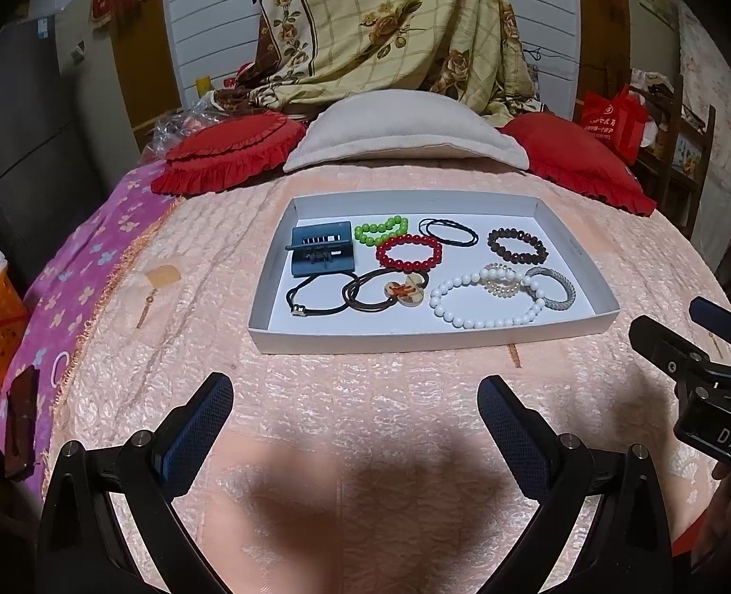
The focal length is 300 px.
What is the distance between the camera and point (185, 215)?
1.368ft

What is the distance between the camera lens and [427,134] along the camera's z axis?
431 millimetres

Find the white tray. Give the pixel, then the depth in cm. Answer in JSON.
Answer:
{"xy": [431, 337], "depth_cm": 21.1}

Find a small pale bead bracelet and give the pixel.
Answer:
[503, 282]

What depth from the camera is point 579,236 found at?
0.326 meters

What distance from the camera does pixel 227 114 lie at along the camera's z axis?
2.385 feet

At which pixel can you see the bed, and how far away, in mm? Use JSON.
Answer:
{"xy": [359, 416], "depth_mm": 193}

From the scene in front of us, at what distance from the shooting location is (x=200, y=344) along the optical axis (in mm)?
231

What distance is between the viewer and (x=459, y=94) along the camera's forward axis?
83.8 centimetres

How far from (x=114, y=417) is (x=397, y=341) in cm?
26.5

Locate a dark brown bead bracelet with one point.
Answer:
(517, 246)

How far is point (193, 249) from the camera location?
13.60 inches

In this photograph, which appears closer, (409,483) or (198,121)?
(409,483)

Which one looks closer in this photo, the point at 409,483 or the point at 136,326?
the point at 409,483

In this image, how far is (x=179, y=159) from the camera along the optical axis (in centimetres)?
46.3

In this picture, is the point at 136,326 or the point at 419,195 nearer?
the point at 136,326

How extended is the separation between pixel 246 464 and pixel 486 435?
0.167m

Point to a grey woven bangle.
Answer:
(553, 289)

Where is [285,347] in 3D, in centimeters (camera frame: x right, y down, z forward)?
(-6.2, 3.9, 22.3)

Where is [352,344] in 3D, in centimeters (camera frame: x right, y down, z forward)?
(-0.9, 3.6, 21.8)

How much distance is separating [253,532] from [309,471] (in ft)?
0.195

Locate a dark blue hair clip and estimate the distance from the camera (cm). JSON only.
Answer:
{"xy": [322, 256], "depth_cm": 28.7}

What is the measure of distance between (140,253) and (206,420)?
41.7cm
